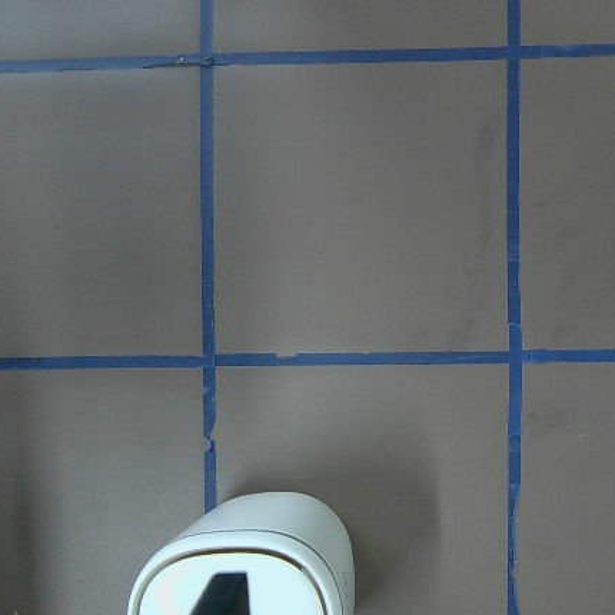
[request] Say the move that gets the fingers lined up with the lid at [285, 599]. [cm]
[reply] Move the gripper 8.0 cm left and 12.1 cm down.
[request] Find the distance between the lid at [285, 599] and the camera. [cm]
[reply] I'd say 39.7 cm.
